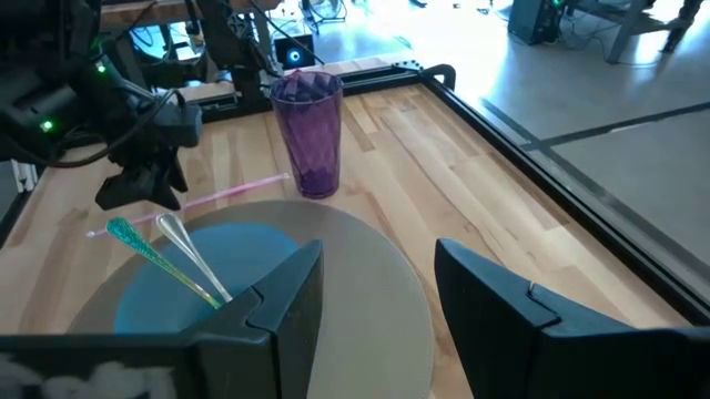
how wide would u say the purple ribbed cup near (306,92) is
(1) 7 centimeters
(2) 11 centimeters
(1) 7 centimeters
how far away is the thin pink stick near (264,182) from the camera in this shot
(1) 55 centimeters
(2) 109 centimeters
(3) 213 centimeters
(4) 28 centimeters
(1) 55 centimeters
nearer the camera? the green-handled utensil near (119,227) or the purple ribbed cup near (306,92)
(1) the green-handled utensil
(2) the purple ribbed cup
(1) the green-handled utensil
Next: overall length of the purple ribbed cup near (306,92).
(1) 34 centimeters
(2) 17 centimeters
(2) 17 centimeters
